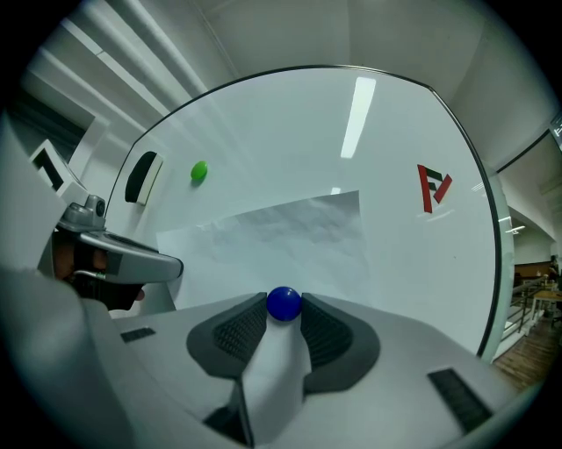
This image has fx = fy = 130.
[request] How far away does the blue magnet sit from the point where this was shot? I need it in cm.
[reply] 10.8
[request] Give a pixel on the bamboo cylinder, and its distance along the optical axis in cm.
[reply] not found
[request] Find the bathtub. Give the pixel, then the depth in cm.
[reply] bathtub not found
